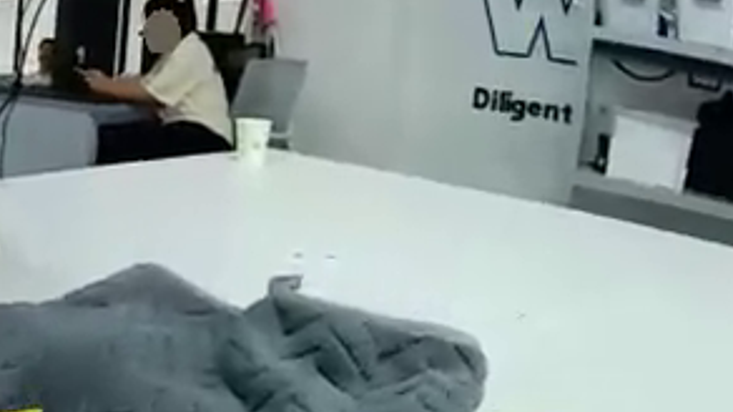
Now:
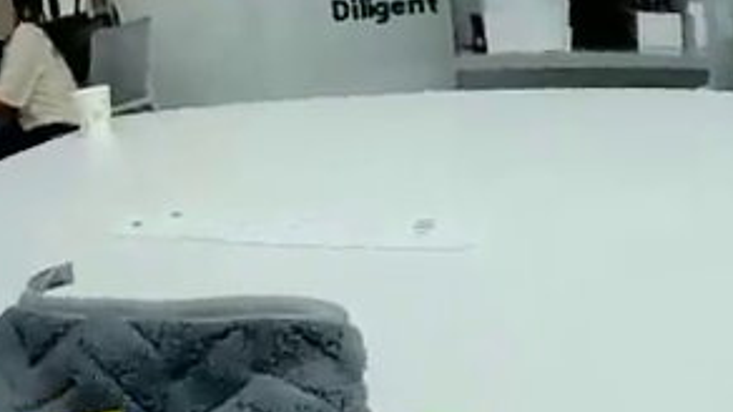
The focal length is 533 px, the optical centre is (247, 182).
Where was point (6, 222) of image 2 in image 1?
[196, 217]
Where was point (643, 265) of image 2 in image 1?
[669, 374]
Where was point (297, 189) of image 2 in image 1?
[431, 255]
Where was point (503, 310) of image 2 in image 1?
[562, 374]
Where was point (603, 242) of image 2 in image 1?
[646, 351]
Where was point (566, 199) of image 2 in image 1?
[630, 315]
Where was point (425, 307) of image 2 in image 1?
[511, 358]
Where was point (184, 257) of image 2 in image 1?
[347, 282]
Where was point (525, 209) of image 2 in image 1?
[597, 314]
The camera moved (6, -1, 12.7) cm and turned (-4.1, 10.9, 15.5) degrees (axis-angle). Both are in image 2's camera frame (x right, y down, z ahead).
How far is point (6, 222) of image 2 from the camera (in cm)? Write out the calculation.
Same point in image 1: (196, 217)
Lens distortion: too large to triangulate
Depth: about 45.9 cm
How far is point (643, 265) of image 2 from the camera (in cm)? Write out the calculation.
Same point in image 1: (669, 374)
Lens distortion: too large to triangulate
Depth: about 28.7 cm
